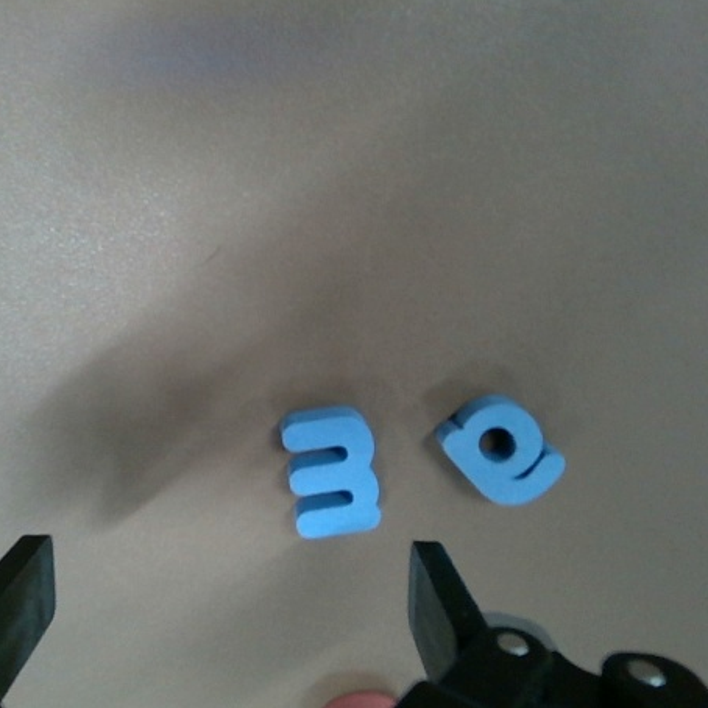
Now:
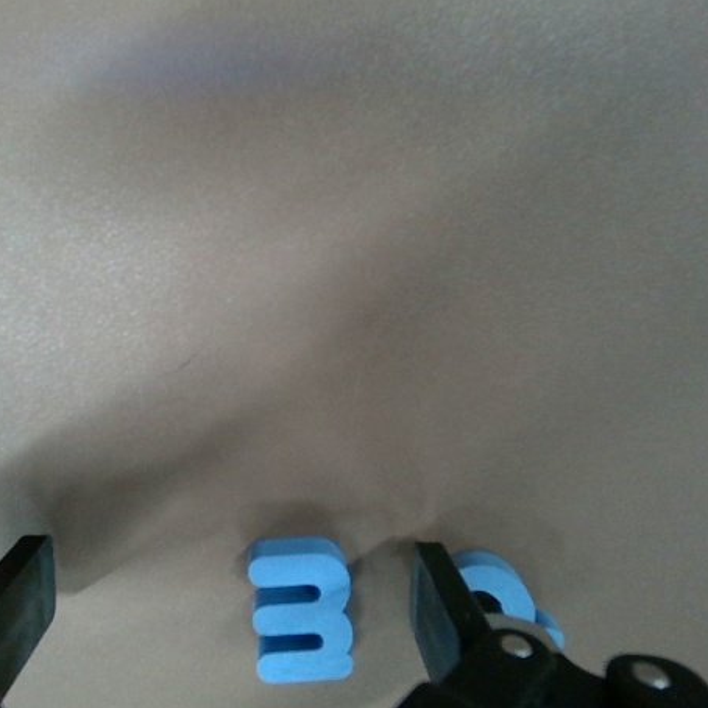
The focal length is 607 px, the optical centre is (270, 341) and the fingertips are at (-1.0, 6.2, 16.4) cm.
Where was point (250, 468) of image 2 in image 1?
[276, 347]
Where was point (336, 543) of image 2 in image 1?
[358, 408]
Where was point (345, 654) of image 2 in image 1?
[373, 506]
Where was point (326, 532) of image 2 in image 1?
[349, 398]
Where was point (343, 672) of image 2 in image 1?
[373, 523]
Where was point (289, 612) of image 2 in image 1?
[321, 472]
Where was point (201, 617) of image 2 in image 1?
[243, 488]
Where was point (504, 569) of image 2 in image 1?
[513, 407]
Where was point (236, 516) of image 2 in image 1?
[267, 393]
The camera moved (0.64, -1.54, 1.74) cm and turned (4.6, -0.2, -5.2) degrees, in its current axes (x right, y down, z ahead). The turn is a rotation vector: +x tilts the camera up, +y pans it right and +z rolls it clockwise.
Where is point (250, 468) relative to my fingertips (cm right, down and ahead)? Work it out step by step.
In image 1: (276, 347)
Lens distortion: small
Corrected for the turn = (276, 347) rotated by (-4.6, 0.2, 5.2) degrees = (275, 396)
Shift in y = 396 − 468 = -72 px
Pixels from centre = 396 − 341 = 55 px
Depth = (focal length × move down − pixels from centre × move ahead) ÷ shift = (607 × (-1.54) − 55 × 1.74) ÷ (-72) = (-934.78 − 95.7) ÷ (-72) = -1030.48 ÷ (-72) = 14.3 cm
Right of the camera = (x − centre x) × depth ÷ focal length = (250 − 270) × 14.3 ÷ 607 = -0.5 cm
Down from the camera = (y − centre y) × depth ÷ focal length = (468 − 341) × 14.3 ÷ 607 = 3.0 cm
Offset = (right, down, depth) − fingertips = (-0.5, 3.0, 14.3) − (-1.0, 6.2, 16.4) = (0.5, -3.2, -2.1) cm
Between the fingers? no
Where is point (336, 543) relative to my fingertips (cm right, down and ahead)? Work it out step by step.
In image 1: (358, 408)
Lens distortion: small
Corrected for the turn = (358, 408) rotated by (-4.6, 0.2, 5.2) degrees = (353, 466)
Shift in y = 466 − 543 = -77 px
Pixels from centre = 466 − 341 = 125 px
Depth = (focal length × move down − pixels from centre × move ahead) ÷ shift = (607 × (-1.54) − 125 × 1.74) ÷ (-77) = (-934.78 − 217.5) ÷ (-77) = -1152.28 ÷ (-77) = 15.0 cm
Right of the camera = (x − centre x) × depth ÷ focal length = (336 − 270) × 15.0 ÷ 607 = 1.6 cm
Down from the camera = (y − centre y) × depth ÷ focal length = (543 − 341) × 15.0 ÷ 607 = 5.0 cm
Offset = (right, down, depth) − fingertips = (1.6, 5.0, 15.0) − (-1.0, 6.2, 16.4) = (2.6, -1.2, -1.4) cm
Between the fingers? maybe
